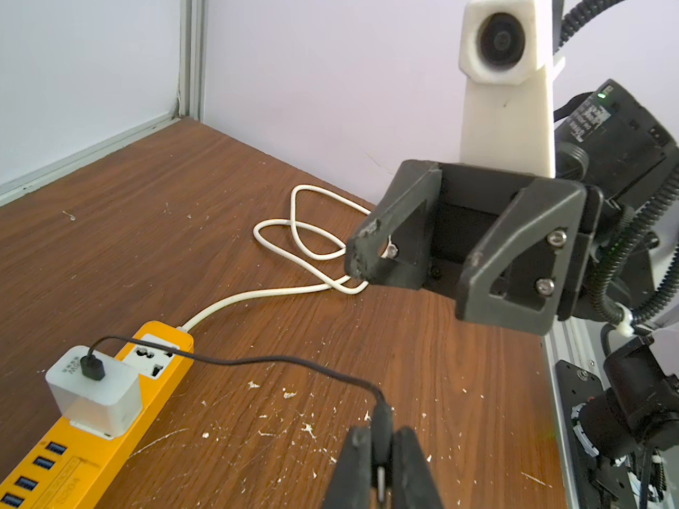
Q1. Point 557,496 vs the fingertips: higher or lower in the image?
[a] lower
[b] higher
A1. a

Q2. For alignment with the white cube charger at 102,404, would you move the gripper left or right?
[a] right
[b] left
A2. b

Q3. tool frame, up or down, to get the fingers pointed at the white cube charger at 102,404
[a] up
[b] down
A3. b

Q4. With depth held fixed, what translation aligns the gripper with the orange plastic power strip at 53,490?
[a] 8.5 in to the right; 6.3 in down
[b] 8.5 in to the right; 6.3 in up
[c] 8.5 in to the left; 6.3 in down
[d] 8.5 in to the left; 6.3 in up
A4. c

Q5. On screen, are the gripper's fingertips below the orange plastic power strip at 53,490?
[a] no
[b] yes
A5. a

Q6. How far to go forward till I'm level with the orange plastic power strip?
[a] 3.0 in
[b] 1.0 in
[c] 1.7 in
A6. a

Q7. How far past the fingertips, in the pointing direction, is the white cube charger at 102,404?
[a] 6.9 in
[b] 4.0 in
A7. b

